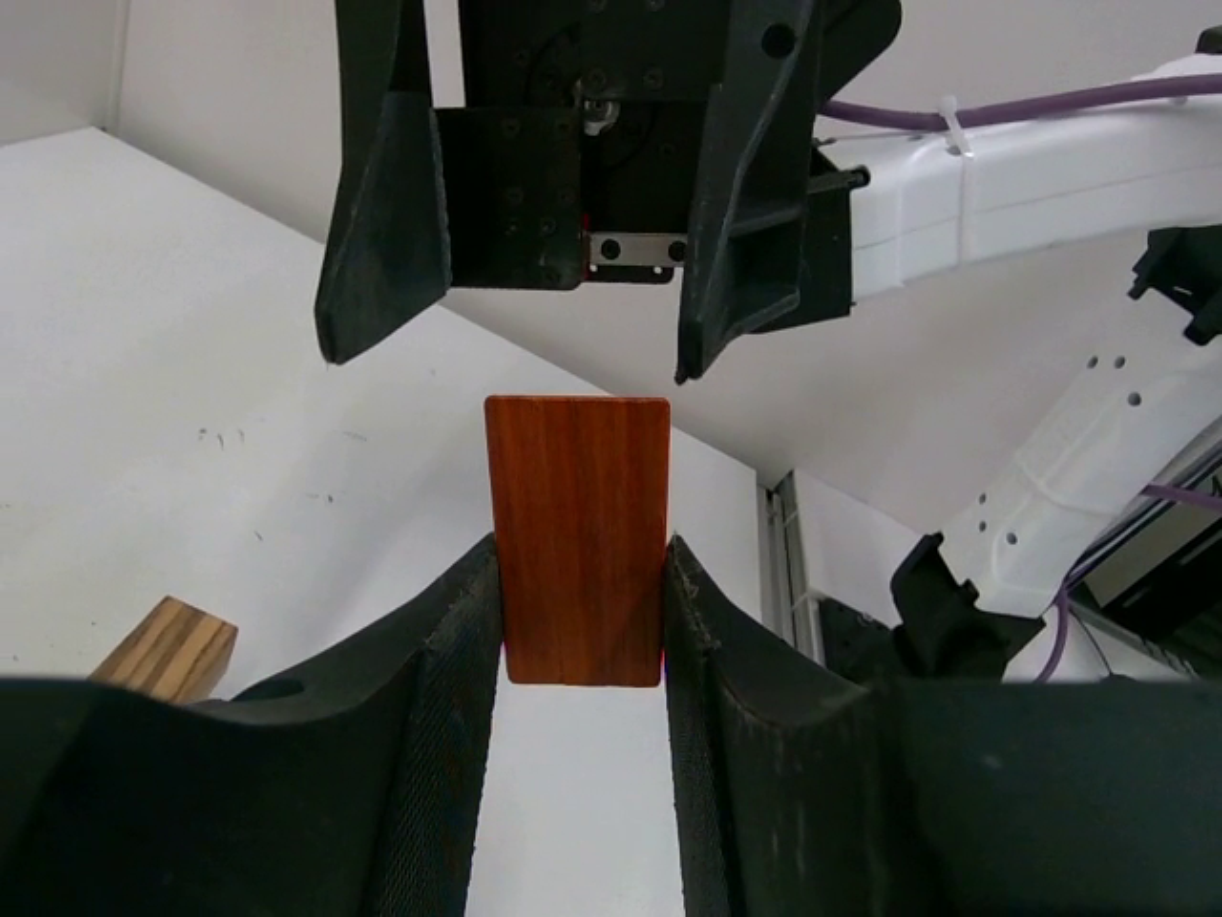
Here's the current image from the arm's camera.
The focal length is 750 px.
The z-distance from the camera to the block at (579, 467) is 4.8 in.
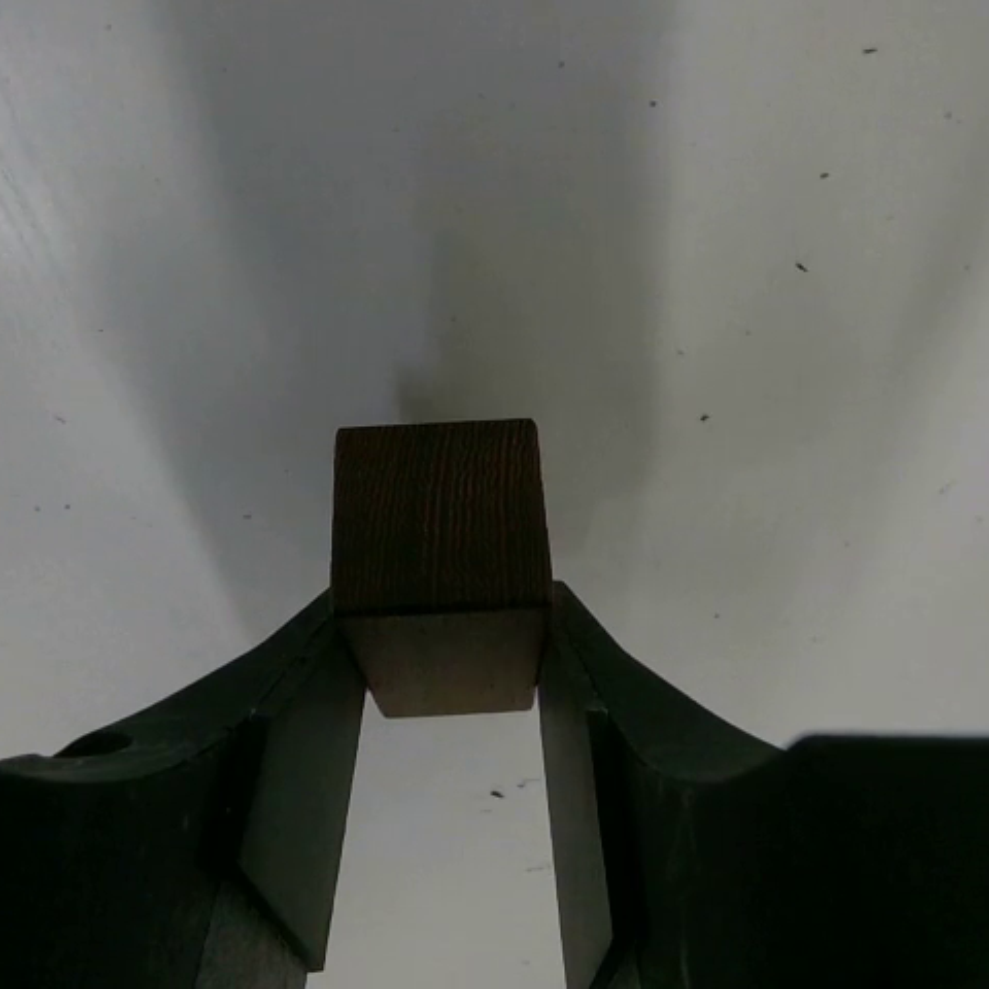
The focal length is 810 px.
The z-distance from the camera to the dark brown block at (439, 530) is 4.5 in.
